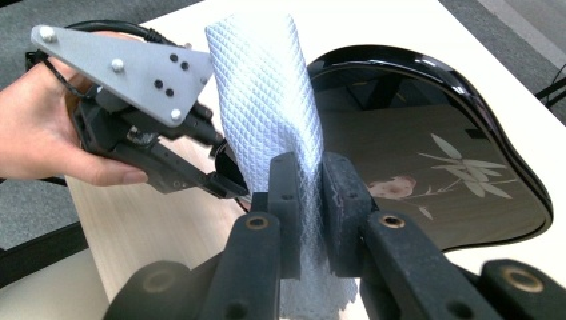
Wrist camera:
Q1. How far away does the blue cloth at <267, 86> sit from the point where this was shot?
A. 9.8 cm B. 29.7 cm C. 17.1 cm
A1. A

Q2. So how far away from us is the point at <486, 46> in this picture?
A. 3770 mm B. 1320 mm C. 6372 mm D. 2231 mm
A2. B

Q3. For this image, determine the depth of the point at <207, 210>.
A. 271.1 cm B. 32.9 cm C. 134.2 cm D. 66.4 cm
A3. B

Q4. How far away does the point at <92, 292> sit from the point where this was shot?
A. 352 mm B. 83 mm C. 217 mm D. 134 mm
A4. A

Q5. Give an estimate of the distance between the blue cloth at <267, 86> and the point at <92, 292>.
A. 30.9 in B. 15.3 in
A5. B

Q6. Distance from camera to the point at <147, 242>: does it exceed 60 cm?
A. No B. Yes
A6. A

